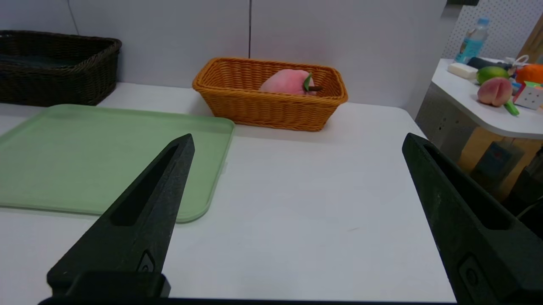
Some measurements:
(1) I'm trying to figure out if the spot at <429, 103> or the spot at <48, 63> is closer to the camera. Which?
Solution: The spot at <48, 63>.
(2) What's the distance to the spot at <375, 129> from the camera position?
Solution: 58.9 cm.
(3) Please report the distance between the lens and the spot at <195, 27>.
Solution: 62.1 cm.
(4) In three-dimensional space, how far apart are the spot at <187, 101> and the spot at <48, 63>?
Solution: 35.3 cm.
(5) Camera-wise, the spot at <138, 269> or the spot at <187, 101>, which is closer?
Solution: The spot at <138, 269>.
